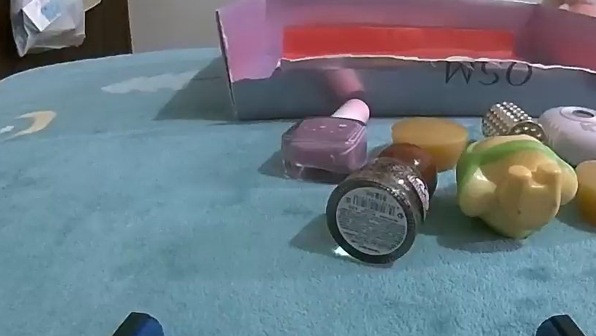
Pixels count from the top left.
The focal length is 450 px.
### width of the round jar at <377, 211>? Tell me briefly.
roughly 2.9 cm

### quick check: the round jar at <377, 211> or the purple nail polish bottle closer to cam? Answer in a sentence.
The nearer one is the round jar.

### Distance, the round jar at <377, 211> to the purple box at <396, 67>? Tell me briefly.
roughly 13.5 cm

